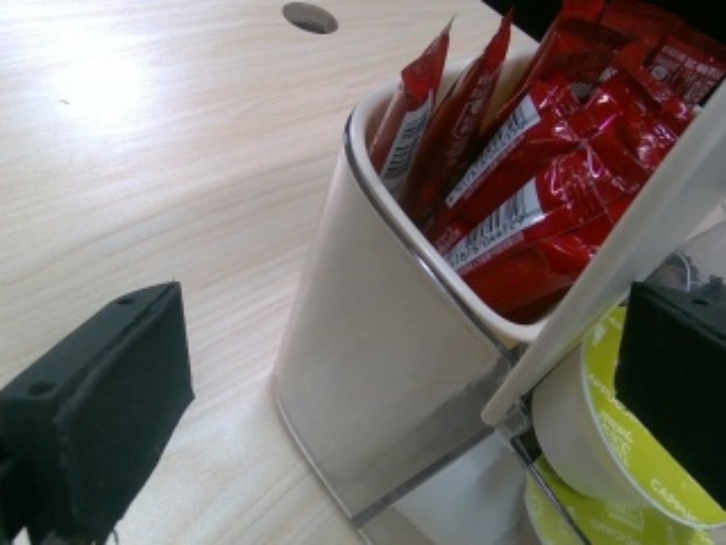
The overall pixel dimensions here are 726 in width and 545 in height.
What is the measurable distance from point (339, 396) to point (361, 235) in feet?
0.215

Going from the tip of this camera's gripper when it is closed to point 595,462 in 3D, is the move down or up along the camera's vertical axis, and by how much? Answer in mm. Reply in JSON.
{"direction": "down", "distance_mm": 38}

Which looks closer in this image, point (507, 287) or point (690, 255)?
point (507, 287)

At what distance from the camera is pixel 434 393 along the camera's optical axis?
0.382ft

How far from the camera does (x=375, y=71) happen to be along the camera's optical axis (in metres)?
0.401

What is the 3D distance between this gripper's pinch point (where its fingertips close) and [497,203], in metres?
0.042

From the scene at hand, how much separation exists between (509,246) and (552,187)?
1.5cm

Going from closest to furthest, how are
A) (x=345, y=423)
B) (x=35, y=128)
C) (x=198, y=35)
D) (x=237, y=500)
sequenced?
(x=345, y=423) < (x=237, y=500) < (x=35, y=128) < (x=198, y=35)

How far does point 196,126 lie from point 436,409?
251 mm

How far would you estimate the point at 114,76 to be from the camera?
0.998ft

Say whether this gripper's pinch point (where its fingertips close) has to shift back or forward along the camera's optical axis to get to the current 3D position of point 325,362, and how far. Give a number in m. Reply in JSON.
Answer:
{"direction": "forward", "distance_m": 0.044}

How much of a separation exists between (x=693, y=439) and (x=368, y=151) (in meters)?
0.085

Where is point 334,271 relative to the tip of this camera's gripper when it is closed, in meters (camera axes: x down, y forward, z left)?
(-0.008, 0.021, 0.015)

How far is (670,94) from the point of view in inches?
6.27

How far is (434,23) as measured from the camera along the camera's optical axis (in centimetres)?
48.9

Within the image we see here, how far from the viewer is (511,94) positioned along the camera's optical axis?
17.1cm

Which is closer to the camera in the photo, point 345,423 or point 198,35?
point 345,423

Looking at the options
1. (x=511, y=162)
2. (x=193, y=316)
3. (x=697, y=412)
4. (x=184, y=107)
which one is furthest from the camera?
(x=184, y=107)

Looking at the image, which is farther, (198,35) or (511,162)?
(198,35)

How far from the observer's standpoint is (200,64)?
33.8 cm

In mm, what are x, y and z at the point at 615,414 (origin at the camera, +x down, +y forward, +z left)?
(34, 119, -61)

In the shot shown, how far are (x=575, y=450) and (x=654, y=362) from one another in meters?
0.050

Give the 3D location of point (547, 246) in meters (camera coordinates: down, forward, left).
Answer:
(-0.005, 0.103, -0.038)

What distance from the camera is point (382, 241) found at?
107 mm

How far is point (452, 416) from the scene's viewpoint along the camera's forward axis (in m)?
0.114

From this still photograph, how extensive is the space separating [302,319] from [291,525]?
0.084m

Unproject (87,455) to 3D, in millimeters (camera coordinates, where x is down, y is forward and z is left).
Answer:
(23, 61, 35)
